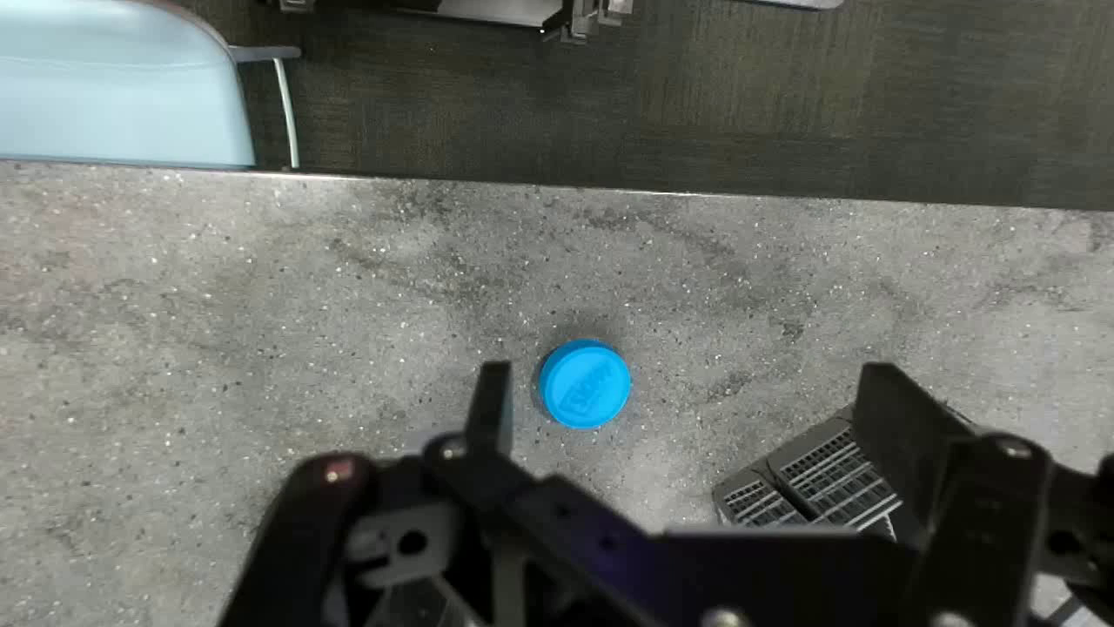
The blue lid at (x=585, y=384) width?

74 mm

